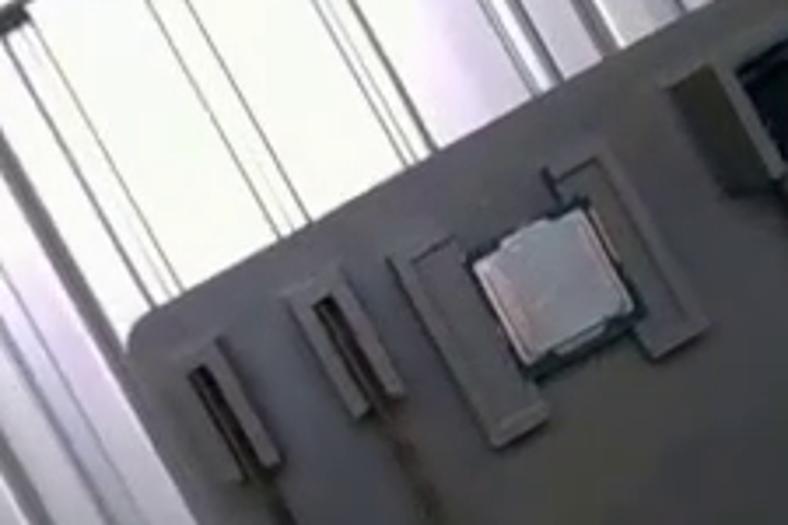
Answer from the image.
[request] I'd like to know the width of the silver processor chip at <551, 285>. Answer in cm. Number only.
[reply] 3.3
